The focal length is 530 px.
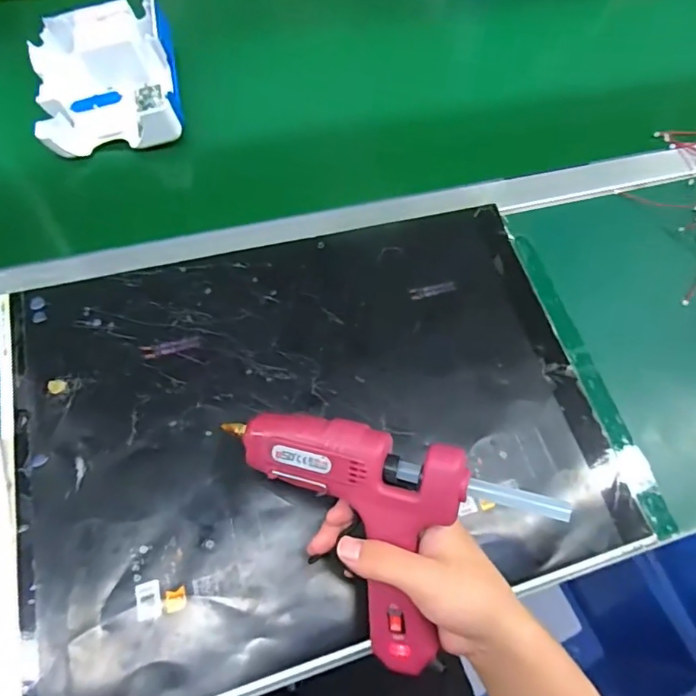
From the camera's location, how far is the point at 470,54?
1049 mm

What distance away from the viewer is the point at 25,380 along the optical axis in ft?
1.497

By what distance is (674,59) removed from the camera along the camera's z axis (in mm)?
898

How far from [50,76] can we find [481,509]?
1.969 feet

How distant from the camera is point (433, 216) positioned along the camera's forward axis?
0.561 meters

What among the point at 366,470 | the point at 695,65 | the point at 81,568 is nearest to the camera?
the point at 366,470

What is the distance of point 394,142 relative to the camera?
3.789 feet

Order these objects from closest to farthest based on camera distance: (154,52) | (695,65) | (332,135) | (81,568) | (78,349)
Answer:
(81,568), (78,349), (154,52), (695,65), (332,135)

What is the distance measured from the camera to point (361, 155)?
117.1cm

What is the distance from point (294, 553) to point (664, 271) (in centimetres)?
47.2

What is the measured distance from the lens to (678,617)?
84.6cm

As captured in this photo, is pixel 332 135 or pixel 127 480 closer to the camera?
pixel 127 480

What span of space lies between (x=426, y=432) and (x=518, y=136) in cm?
87.3

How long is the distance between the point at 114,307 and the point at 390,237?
275 mm

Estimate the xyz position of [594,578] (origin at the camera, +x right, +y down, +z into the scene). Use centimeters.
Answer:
(50.7, 46.9, 110.2)

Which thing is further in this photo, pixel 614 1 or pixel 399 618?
pixel 614 1

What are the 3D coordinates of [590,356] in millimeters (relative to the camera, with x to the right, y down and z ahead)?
(237, 7, 511)

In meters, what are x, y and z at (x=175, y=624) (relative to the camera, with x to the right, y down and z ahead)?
(-0.125, 0.200, 0.403)

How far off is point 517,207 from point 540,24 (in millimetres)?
652

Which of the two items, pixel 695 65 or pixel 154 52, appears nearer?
pixel 154 52

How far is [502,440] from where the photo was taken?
470mm

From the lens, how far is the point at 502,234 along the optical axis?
556mm

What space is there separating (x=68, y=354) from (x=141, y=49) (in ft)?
1.113
